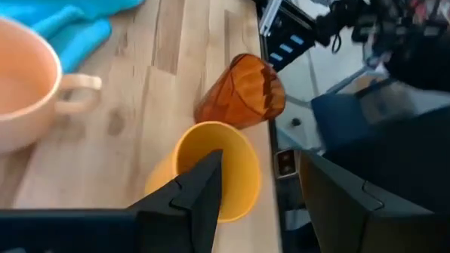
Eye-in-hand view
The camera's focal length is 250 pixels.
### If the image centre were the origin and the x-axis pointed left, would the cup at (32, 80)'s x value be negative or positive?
positive

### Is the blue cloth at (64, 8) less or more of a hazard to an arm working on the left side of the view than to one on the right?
more

